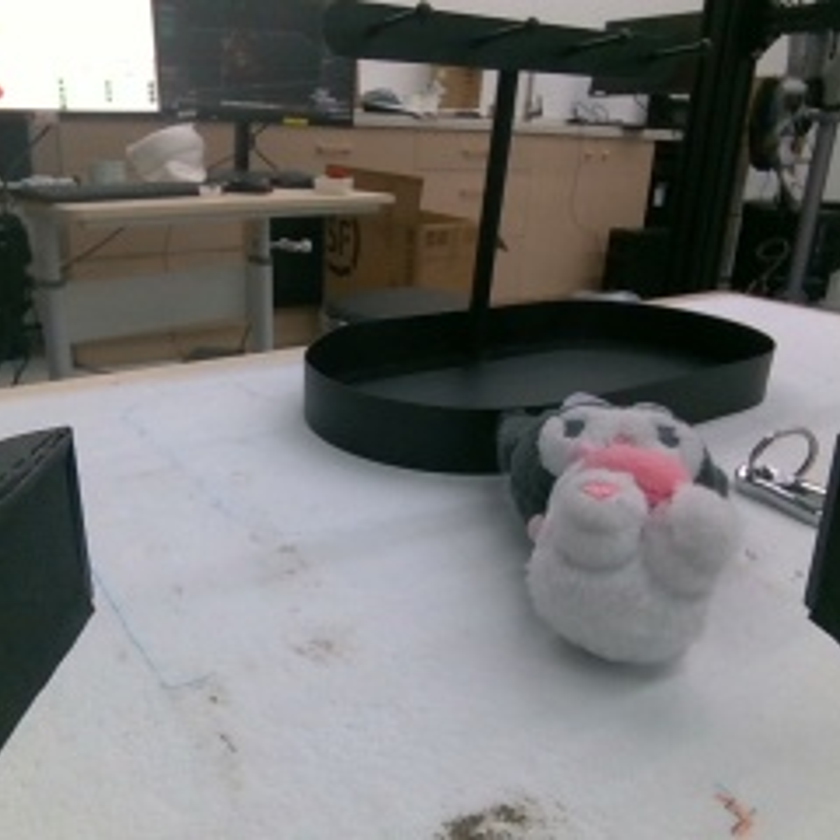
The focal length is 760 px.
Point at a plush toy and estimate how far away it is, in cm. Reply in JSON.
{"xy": [614, 477], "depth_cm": 19.6}
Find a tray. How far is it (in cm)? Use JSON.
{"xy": [414, 379], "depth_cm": 43.2}
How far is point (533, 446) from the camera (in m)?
0.250
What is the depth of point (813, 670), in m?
0.206
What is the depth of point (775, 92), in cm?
324.5
